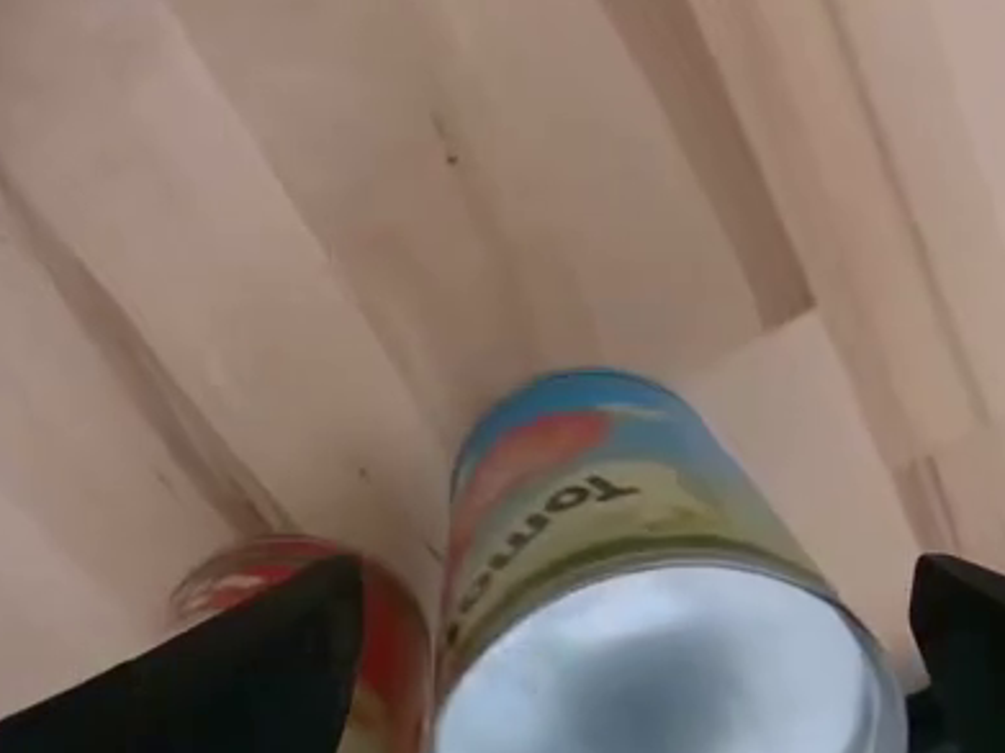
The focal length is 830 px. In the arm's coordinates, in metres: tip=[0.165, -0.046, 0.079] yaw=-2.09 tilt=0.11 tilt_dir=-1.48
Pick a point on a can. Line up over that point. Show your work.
Can: pixel (667, 744)
Where the gripper would land: (649, 577)
Gap right in the picture ≈ 0.003 m
Gap up in the picture ≈ -0.026 m
Picture right, in the arm's axes = (cos(yaw), sin(yaw)) = (cos(-2.09), sin(-2.09)) = (-0.496, -0.868)
Picture up, in the arm's axes = (-sin(yaw), cos(yaw)) = (0.868, -0.496)
Move = gap right · picture right + gap up · picture up = 0.003 · (-0.496, -0.868) + (-0.026) · (0.868, -0.496) = (-0.024, 0.010) m
Target = tip + move = (0.165, -0.046) + (-0.024, 0.010) = (0.141, -0.036) m
Length of the move = √((-0.024)² + 0.010²) = 0.026 m
Already lined up (within 0.02 m)? 0.026 ≥ 0.02, so no
